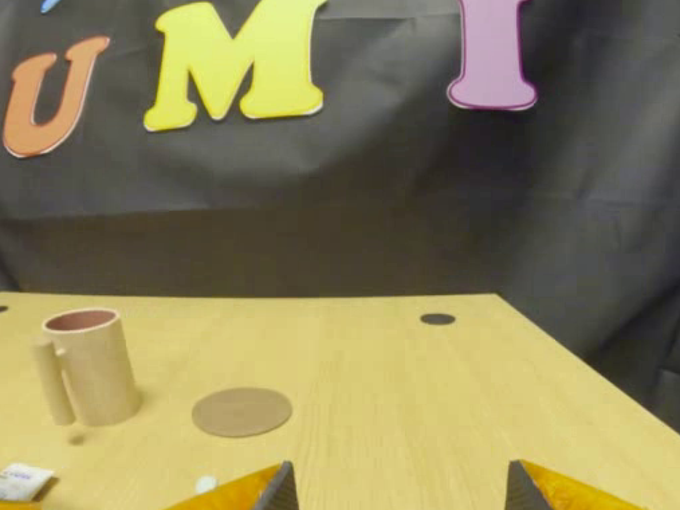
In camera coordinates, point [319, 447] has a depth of 29.0 centimetres.
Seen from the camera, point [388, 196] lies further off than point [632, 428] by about 46.2 centimetres.
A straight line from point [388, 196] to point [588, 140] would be 37.5 centimetres long.
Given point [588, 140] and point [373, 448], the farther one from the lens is point [588, 140].
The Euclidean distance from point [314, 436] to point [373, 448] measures 4.9 centimetres.
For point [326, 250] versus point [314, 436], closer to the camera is point [314, 436].
